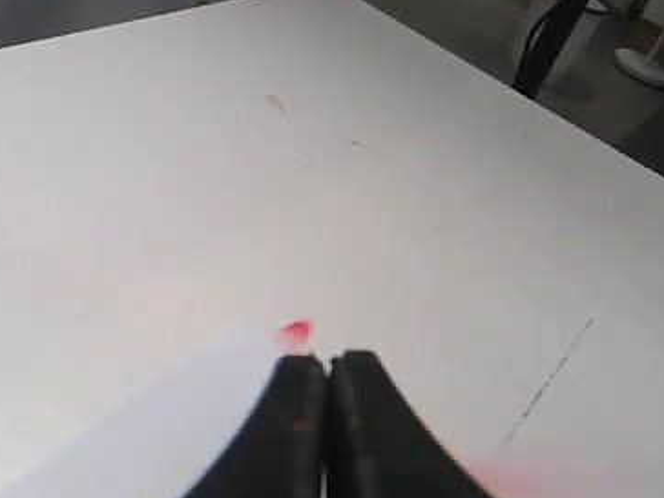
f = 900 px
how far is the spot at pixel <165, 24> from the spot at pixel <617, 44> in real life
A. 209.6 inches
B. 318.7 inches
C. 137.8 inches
C. 137.8 inches

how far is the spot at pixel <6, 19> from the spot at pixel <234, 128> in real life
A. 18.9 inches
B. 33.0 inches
A. 18.9 inches

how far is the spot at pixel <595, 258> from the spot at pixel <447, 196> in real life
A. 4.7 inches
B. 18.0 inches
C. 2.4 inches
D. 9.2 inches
A. 4.7 inches

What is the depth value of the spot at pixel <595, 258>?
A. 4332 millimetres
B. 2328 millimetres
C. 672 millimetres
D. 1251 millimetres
C. 672 millimetres

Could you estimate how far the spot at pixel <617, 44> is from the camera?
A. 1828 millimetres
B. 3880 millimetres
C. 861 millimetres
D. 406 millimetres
B. 3880 millimetres

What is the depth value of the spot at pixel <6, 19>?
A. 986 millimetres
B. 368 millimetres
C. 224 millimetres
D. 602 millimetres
A. 986 millimetres

